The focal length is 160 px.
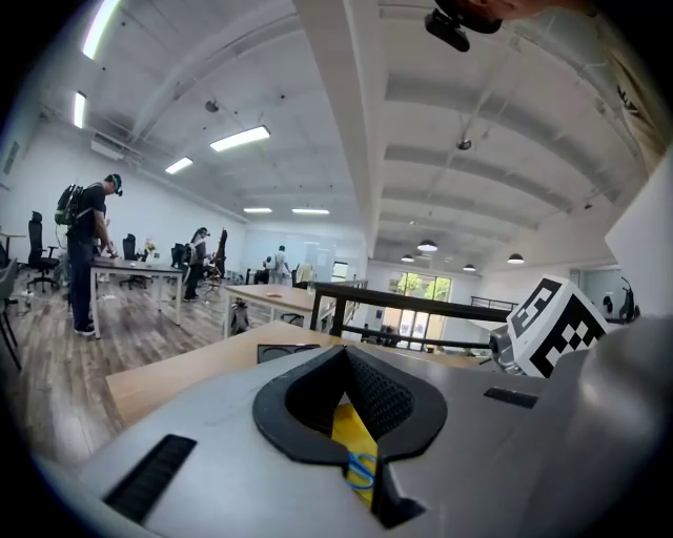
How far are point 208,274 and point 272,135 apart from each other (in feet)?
14.771

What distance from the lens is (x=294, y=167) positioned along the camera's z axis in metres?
3.600

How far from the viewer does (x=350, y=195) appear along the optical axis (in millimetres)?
4722

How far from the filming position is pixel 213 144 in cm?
175.3

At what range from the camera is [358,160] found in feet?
4.324

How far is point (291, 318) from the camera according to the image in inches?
112.43

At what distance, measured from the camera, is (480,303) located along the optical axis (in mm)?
5749

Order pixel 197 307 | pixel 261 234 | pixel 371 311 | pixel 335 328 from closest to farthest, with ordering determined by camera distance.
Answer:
pixel 335 328 → pixel 197 307 → pixel 261 234 → pixel 371 311

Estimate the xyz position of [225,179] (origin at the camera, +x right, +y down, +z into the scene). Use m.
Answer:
(-3.709, -2.905, 4.112)

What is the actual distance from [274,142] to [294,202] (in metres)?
2.773

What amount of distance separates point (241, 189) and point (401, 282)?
6912 millimetres

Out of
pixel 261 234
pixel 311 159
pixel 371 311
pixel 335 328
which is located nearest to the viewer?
pixel 335 328

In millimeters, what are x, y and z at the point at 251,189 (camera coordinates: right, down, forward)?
(-3075, -2759, 4817)

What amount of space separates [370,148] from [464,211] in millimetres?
4070

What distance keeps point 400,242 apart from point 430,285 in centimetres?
216.6

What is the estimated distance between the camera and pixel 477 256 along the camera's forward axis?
18.496 ft

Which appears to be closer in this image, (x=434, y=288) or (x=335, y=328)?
(x=335, y=328)

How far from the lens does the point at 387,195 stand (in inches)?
163.83

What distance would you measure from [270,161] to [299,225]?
261.4 centimetres

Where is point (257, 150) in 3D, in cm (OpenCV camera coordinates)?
(-192.8, -274.7, 296.2)

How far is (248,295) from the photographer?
1340 mm

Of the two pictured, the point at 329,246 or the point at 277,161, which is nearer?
the point at 277,161

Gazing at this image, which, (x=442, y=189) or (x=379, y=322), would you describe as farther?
(x=379, y=322)
